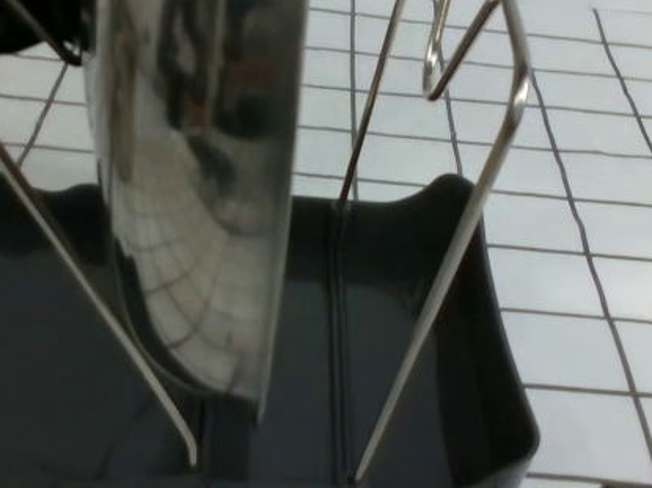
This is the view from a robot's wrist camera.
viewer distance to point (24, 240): 18 inches
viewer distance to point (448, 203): 18 inches
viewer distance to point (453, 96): 23 inches
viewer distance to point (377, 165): 21 inches
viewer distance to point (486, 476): 14 inches
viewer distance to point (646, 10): 28 inches
